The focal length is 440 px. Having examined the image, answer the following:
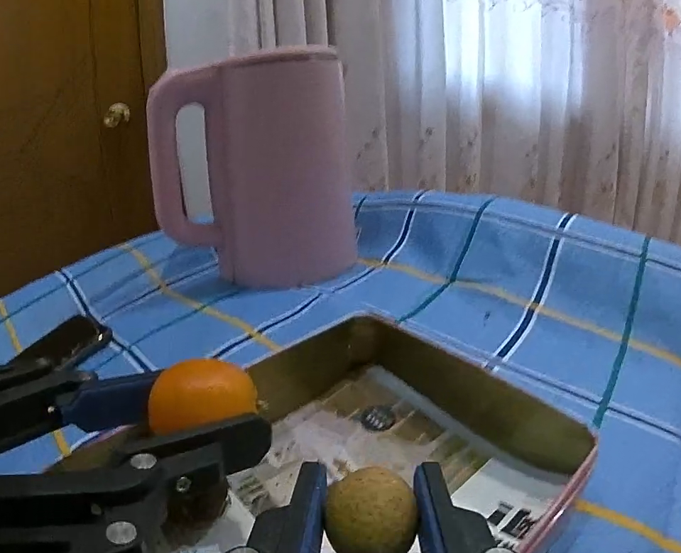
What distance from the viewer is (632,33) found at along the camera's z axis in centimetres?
99.6

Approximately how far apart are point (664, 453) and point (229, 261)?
37.7cm

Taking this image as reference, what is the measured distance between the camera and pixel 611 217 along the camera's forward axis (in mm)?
1176

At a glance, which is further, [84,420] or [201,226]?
[201,226]

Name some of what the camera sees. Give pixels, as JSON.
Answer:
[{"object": "wooden door", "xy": [28, 108]}]

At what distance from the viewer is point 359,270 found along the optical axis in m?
0.413

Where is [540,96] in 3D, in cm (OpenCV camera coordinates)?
(53.1, -52.5, 104.8)

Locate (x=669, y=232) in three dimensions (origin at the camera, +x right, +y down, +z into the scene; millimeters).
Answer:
(1276, -244, 1358)

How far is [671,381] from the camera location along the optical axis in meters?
0.225

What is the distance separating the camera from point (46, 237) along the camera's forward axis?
0.869 meters

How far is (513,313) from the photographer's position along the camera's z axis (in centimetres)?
31.5

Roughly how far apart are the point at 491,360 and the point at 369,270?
16.9 cm

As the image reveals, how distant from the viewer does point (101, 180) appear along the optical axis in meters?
0.915

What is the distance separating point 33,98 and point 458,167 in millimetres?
1060

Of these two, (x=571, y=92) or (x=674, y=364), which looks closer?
(x=674, y=364)

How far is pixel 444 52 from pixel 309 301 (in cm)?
86.4

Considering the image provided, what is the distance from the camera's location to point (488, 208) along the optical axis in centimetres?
39.4
